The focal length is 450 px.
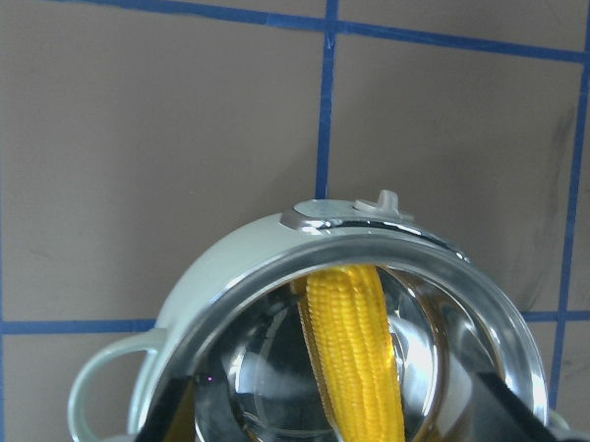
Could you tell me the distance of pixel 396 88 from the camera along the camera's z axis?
374 millimetres

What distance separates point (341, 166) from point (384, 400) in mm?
179

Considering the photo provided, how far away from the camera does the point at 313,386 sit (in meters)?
0.352

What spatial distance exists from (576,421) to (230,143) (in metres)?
0.427

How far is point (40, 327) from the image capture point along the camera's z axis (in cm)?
33.8

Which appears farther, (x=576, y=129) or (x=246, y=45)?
(x=576, y=129)

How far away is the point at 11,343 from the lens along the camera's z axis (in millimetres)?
336

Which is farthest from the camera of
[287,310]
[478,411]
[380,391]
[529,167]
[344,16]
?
[529,167]

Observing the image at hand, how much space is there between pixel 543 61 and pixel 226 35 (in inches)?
10.84

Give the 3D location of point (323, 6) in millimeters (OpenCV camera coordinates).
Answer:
(22, -168, 355)

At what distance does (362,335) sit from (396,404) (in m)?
0.057

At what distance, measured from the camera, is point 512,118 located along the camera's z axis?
398 millimetres

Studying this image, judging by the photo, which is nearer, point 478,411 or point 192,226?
point 478,411

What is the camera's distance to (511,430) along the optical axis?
118 millimetres

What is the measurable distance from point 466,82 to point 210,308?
293 millimetres

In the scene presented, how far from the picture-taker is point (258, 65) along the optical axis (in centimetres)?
35.0

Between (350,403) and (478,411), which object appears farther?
(350,403)

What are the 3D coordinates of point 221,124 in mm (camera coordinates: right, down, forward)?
(-56, -74, 349)

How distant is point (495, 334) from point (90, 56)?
1.083 feet

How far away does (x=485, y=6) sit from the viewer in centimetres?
38.2

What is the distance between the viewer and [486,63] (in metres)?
0.388

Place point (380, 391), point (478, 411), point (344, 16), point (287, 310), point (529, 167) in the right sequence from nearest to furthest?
1. point (478, 411)
2. point (380, 391)
3. point (287, 310)
4. point (344, 16)
5. point (529, 167)

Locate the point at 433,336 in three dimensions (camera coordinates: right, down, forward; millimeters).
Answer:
(105, 88, 347)
